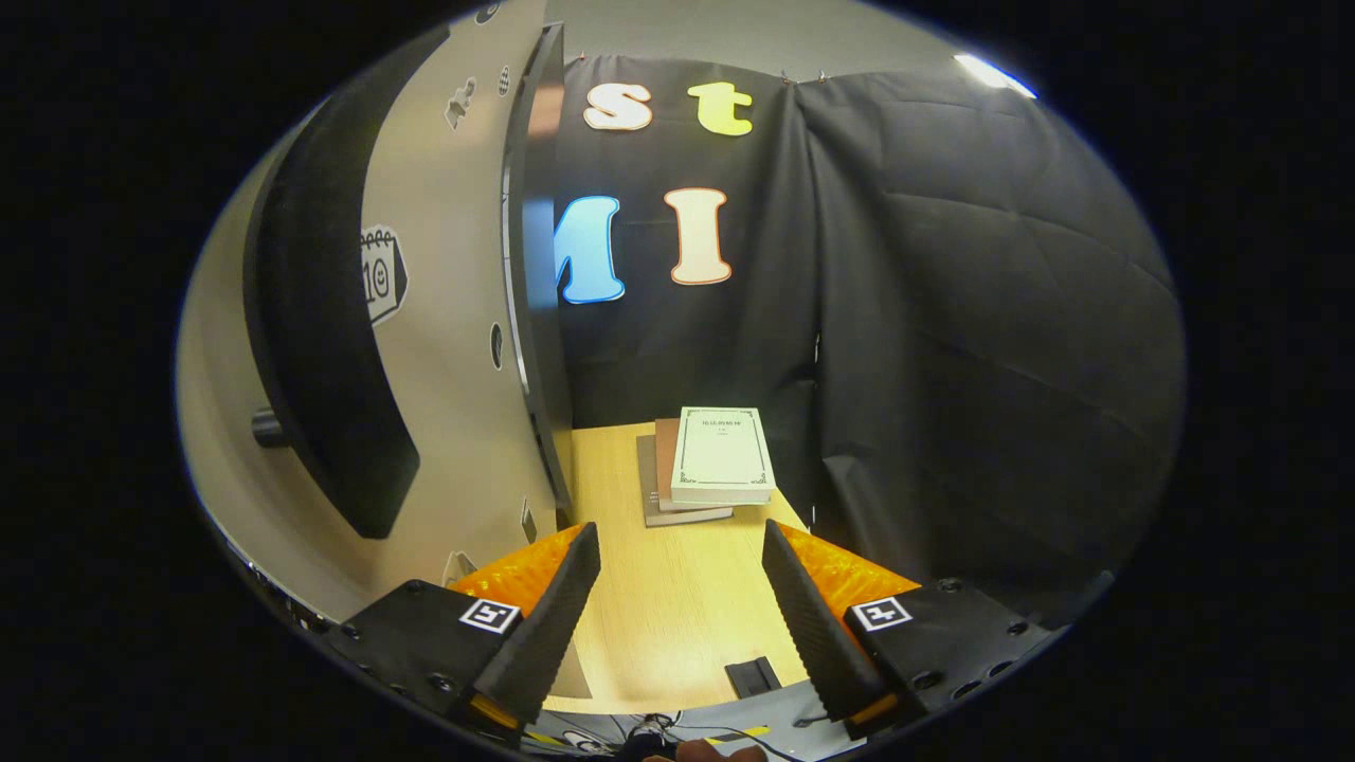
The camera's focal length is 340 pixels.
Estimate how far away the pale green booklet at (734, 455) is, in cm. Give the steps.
Real size ≈ 16.4 cm
Edge pixels: (674, 454), (768, 456)
Size in the image = sqrt((768 - 674)^2 + (456 - 454)^2) = 94 px
Depth = focal length * real size / size in the image = 340 * 16.4 / 94 = 59.3 cm
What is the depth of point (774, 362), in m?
0.910
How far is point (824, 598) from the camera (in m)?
0.074
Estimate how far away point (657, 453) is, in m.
0.645
